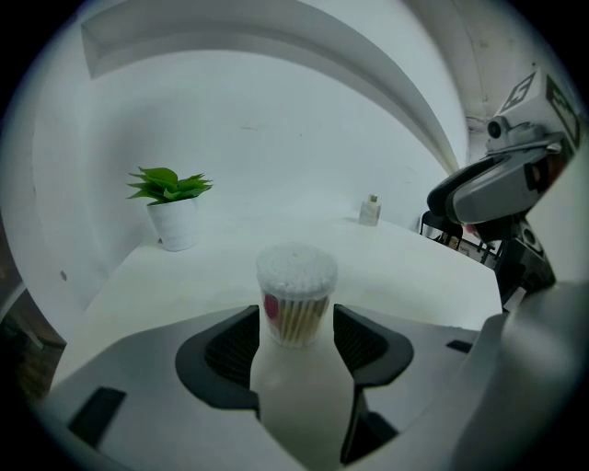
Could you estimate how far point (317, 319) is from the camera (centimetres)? 9.4cm, roughly.
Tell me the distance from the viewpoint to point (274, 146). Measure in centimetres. Close to 39.9cm.
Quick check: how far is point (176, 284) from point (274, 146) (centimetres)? Estimated: 44.5cm.
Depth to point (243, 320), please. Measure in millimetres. 67mm.
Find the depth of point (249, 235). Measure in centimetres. Roughly 31.9cm from the viewpoint.
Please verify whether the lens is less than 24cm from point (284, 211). No.
